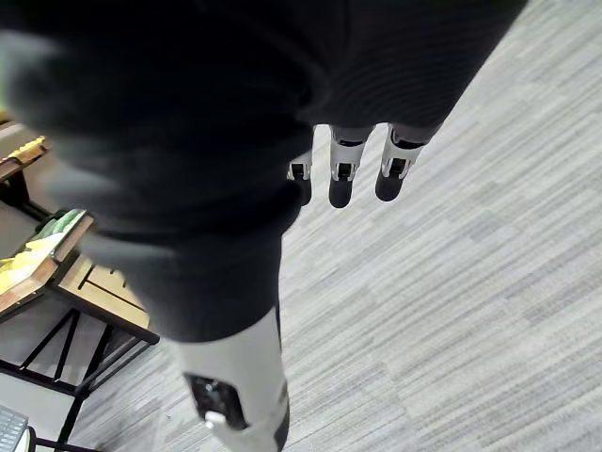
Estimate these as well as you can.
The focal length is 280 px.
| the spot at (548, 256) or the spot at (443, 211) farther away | The spot at (443, 211) |
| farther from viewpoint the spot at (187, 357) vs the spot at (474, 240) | The spot at (474, 240) |
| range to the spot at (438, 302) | 24.4 inches |
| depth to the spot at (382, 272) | 29.9 inches |
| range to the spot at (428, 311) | 24.6 inches |
